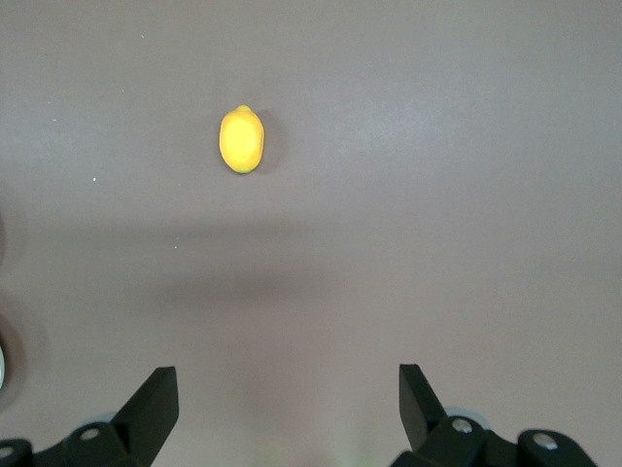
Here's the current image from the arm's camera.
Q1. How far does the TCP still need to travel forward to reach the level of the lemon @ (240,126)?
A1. Roughly 35.0 cm ahead of the tips.

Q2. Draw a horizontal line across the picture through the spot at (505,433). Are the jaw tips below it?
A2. No.

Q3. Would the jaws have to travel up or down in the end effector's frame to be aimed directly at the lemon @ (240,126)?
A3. Move up.

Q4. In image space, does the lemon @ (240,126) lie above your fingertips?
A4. Yes.

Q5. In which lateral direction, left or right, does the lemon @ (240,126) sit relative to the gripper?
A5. Left, as far as I can tell.

